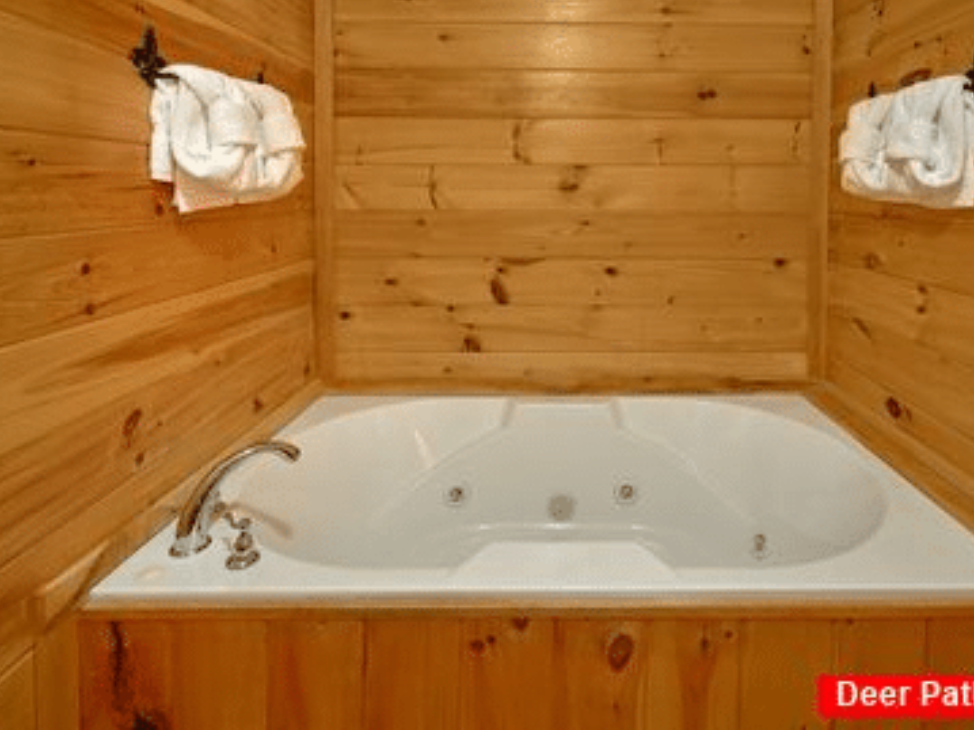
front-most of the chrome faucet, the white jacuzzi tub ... The chrome faucet
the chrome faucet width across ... 0.06 m
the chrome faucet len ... 0.24 m
